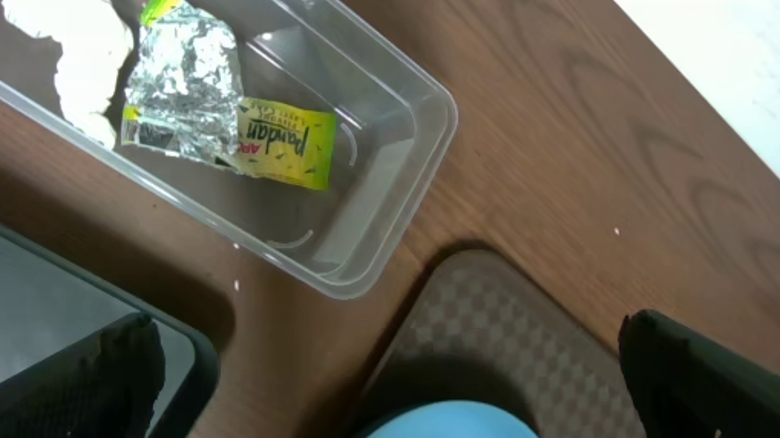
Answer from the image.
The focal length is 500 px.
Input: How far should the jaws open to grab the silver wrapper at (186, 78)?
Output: 6.4 cm
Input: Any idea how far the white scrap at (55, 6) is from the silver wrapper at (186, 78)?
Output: 7.6 cm
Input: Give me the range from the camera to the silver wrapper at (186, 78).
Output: 29.7 cm
